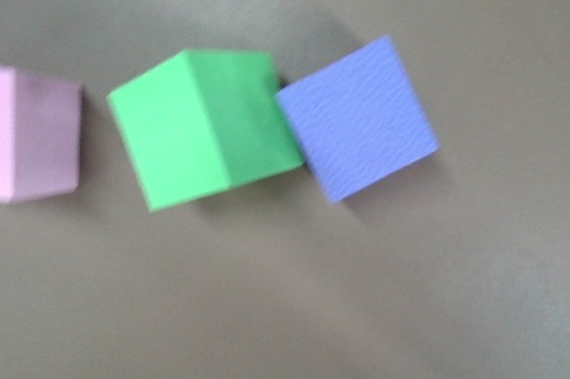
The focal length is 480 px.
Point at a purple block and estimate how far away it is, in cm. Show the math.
Pixel: (16, 115)
Opposite edges: (17, 70), (17, 200)
Span in the image = 200 − 70 = 130 px
True span ≈ 6.3 cm
Depth = focal length × true span ÷ span in the image = 480 × 6.3 ÷ 130 = 23.3 cm
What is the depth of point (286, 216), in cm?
30.0
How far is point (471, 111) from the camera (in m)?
0.289
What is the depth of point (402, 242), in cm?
30.4
